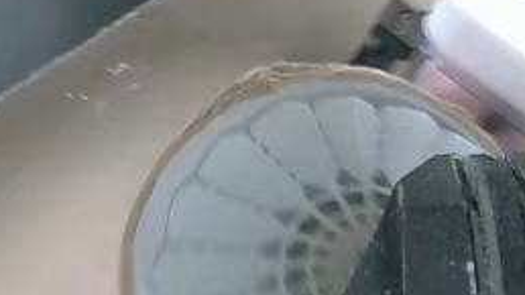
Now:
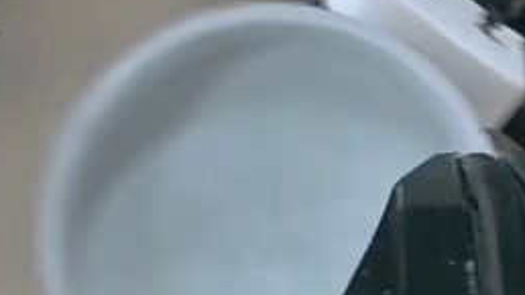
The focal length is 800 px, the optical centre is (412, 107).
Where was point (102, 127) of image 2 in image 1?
moved
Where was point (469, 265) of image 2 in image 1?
on the gripper
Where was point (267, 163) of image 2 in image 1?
out of view
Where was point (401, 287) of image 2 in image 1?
on the gripper
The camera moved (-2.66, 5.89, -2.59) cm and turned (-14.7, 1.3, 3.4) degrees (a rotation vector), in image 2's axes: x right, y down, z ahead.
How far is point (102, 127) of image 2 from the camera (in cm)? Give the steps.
In image 1: it moved, so can't triangulate
Depth by eye ≈ 11.5 cm
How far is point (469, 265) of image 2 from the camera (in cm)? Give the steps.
In image 1: it moves with the camera, so can't triangulate
Depth by eye ≈ 6.7 cm
